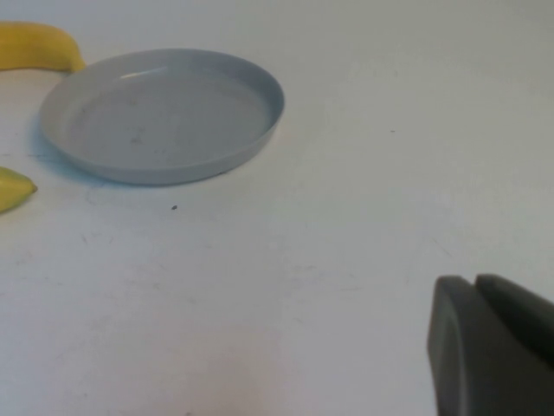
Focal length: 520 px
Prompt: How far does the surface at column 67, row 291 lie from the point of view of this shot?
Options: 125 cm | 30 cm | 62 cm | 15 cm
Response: 30 cm

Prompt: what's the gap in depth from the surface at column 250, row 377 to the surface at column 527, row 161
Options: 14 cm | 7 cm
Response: 14 cm

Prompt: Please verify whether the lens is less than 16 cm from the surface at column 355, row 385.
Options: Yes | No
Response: No

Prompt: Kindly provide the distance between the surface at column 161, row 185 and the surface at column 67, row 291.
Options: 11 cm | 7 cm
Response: 11 cm

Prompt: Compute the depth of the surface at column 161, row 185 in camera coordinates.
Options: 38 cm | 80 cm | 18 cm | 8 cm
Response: 38 cm

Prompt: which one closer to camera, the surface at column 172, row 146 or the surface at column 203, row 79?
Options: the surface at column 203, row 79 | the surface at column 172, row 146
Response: the surface at column 172, row 146

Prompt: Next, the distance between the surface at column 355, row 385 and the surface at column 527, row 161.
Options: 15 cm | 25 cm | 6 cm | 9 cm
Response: 25 cm

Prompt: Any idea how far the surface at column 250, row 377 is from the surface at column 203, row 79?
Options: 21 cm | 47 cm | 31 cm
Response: 31 cm

